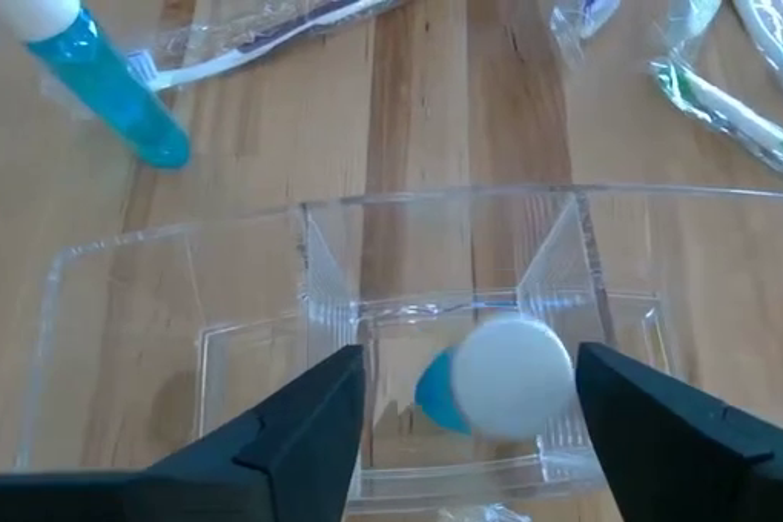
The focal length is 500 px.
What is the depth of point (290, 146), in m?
0.210
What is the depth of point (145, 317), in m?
0.185
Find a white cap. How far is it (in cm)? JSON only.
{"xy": [512, 373], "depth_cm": 8.4}
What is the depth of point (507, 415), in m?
0.083
